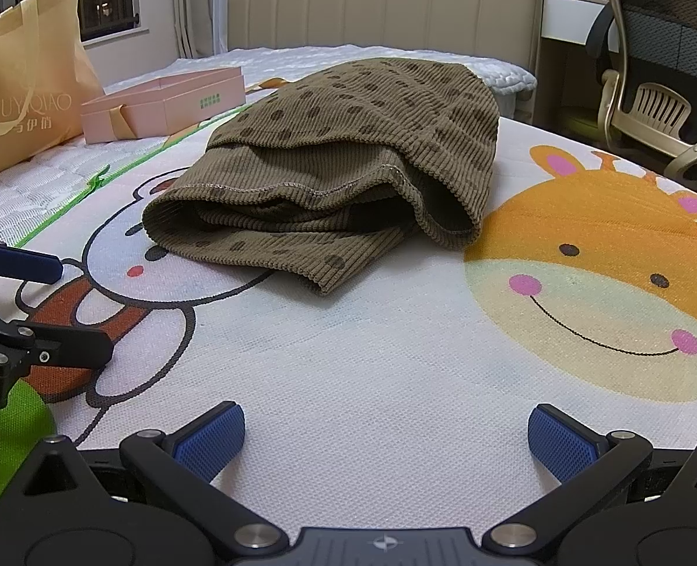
true distance the office chair at (678, 69) to the garment at (333, 173) - 1356 mm.
greater camera distance (the point at (23, 277), the padded headboard at (380, 10)) - The padded headboard at (380, 10).
depth reading for the garment at (333, 173) - 256 mm.
farther from camera (the office chair at (678, 69) vs the point at (396, 77)) - The office chair at (678, 69).
the point at (482, 75) distance from viewpoint - 940 mm.
